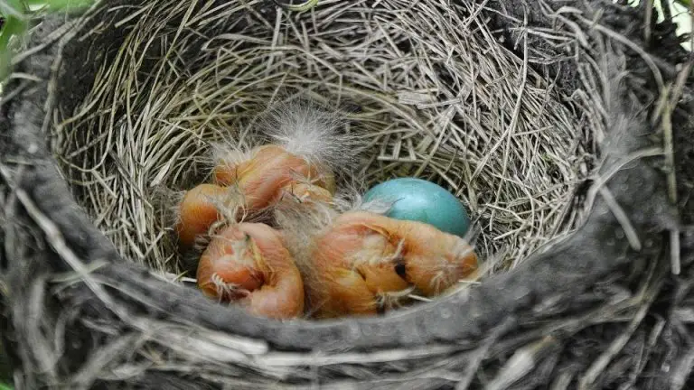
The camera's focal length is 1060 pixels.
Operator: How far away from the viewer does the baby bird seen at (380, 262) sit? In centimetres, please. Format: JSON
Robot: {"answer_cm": 26}
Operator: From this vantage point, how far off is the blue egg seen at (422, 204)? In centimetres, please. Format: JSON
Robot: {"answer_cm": 29}
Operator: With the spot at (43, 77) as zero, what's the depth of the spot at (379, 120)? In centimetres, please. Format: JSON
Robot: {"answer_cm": 8}
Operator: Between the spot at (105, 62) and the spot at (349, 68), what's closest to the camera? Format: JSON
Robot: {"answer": "spot at (105, 62)"}
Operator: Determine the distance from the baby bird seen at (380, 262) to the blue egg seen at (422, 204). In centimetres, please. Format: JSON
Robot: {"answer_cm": 3}
